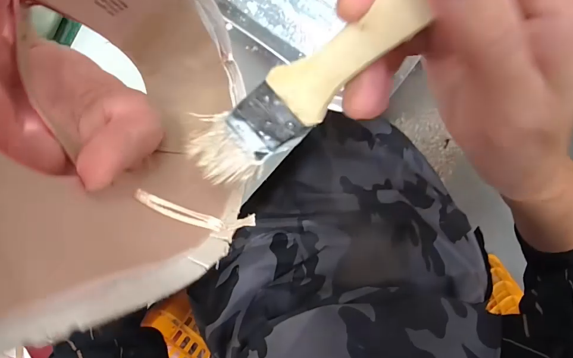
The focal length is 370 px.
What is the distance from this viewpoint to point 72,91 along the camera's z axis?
5.83 inches

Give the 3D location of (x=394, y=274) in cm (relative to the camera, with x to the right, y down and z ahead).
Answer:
(11.8, 9.9, 37.0)

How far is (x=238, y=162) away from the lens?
136 millimetres

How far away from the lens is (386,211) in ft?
1.30

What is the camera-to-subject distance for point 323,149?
17.16 inches

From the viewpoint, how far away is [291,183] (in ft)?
1.49

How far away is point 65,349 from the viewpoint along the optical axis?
0.24m

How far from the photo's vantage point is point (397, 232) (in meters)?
0.39

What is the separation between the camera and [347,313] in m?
0.25

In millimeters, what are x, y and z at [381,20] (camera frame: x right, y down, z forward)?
(27, -44, 93)

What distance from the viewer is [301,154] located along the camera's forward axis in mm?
447
